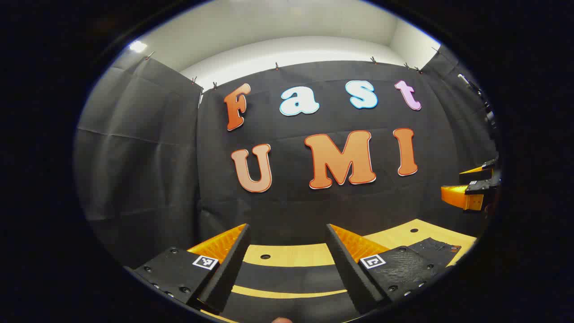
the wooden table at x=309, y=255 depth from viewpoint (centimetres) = 63
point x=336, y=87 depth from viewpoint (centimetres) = 81
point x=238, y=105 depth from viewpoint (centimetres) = 94
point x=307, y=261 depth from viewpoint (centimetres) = 57
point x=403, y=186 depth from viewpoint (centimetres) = 67
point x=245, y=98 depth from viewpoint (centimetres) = 93
